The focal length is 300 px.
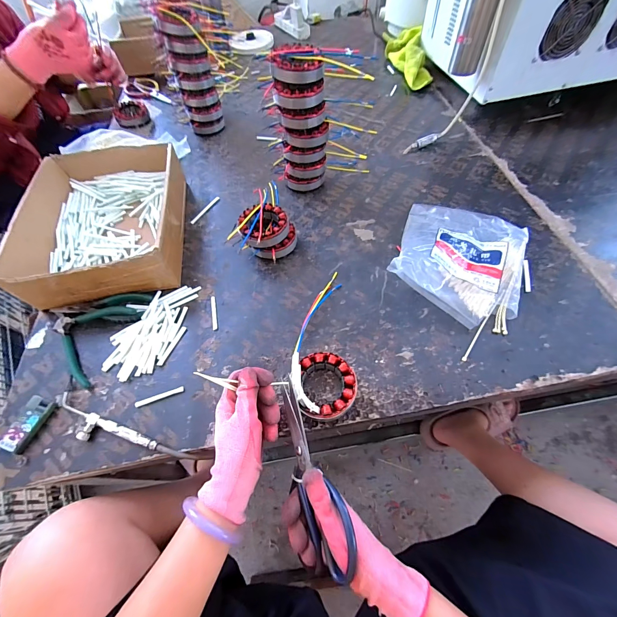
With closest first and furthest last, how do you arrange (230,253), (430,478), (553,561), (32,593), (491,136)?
1. (32,593)
2. (553,561)
3. (230,253)
4. (491,136)
5. (430,478)

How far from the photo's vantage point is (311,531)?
1.030 ft

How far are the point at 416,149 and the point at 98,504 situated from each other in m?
0.858

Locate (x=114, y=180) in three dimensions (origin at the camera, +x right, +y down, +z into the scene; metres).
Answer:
(-0.406, -0.268, 0.618)

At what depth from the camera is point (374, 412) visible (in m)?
0.387

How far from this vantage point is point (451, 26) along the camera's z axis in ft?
2.430

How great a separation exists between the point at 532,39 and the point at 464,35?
0.444 ft

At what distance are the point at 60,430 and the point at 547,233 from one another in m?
0.833

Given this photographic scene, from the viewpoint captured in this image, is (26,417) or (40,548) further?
(26,417)

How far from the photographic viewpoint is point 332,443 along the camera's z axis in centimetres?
75.0

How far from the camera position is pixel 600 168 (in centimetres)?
63.1

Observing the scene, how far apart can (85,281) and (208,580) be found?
41.7cm

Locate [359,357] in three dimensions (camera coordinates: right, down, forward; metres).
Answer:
(0.074, 0.072, 0.429)

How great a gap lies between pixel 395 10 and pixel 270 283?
1.117 metres

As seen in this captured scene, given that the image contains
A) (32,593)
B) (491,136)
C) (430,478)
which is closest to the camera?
(32,593)

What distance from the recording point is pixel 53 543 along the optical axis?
0.302m

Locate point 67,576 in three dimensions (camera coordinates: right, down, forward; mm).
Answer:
(-234, 260, 287)

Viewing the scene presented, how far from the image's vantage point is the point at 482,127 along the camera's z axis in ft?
2.373

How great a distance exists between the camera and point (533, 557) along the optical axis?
0.380m

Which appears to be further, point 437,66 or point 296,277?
point 437,66

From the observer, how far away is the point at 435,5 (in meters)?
0.770

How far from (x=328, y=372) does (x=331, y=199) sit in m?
0.377

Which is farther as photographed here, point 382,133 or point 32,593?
point 382,133
